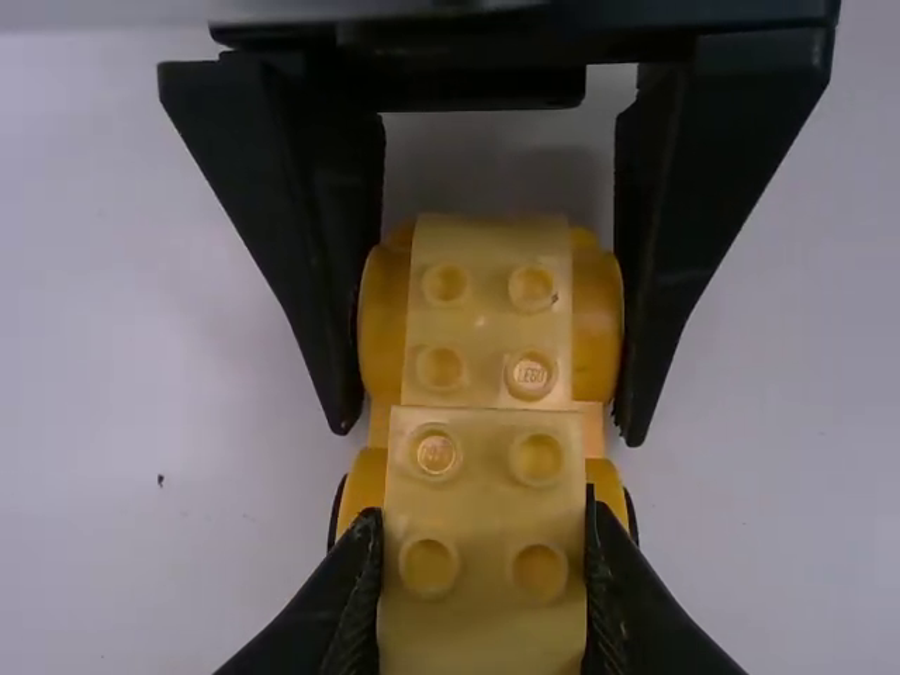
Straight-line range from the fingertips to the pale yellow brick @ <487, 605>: 3.1 centimetres.
